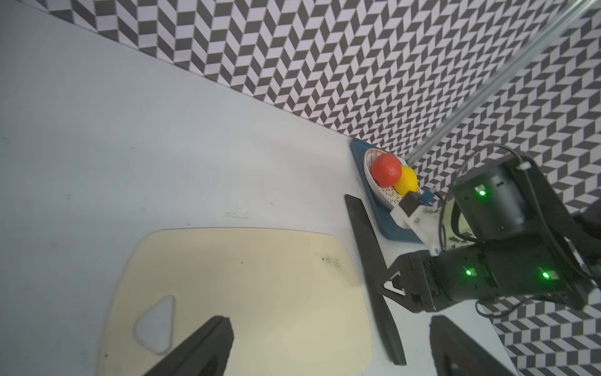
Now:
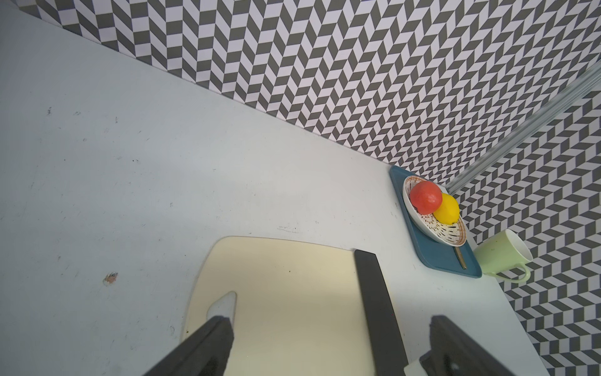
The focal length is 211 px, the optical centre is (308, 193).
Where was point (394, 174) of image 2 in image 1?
[355, 146]
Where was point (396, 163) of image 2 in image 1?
[357, 135]
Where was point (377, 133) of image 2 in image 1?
[336, 104]
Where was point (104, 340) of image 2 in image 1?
out of view
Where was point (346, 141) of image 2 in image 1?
[302, 112]
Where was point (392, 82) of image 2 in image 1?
[351, 46]
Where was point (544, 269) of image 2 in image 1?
hidden
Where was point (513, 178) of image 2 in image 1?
[464, 148]
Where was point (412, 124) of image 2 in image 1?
[373, 94]
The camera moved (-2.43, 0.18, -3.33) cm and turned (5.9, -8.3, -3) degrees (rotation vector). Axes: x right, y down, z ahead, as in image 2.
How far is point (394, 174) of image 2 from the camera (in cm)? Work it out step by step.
Same point in image 1: (355, 146)
Lens distortion: small
Corrected for the turn = (355, 146) rotated by (-5.9, 8.3, 3) degrees = (389, 170)
Disparity in x = 389 − 394 = -5 px, too small to triangulate
Estimated depth ≈ 65.8 cm
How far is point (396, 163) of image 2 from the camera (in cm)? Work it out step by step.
Same point in image 1: (357, 135)
Lens distortion: small
Corrected for the turn = (357, 135) rotated by (-5.9, 8.3, 3) degrees = (392, 159)
Disparity in x = 392 − 396 = -4 px, too small to triangulate
Estimated depth ≈ 69.6 cm
